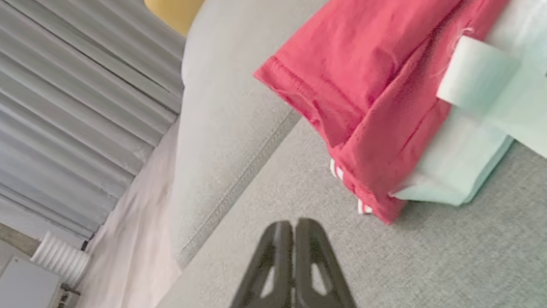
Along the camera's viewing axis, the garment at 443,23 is 0.21 m out.
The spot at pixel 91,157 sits 3.85 m from the camera.
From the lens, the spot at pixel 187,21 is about 2.81 m away.
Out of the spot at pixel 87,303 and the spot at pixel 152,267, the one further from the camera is the spot at pixel 87,303.
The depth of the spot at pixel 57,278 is 2.97 m.
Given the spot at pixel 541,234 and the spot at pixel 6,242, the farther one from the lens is the spot at pixel 6,242.
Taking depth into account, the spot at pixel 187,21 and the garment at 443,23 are 2.75 m apart.
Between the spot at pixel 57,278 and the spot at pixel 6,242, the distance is 0.60 m.
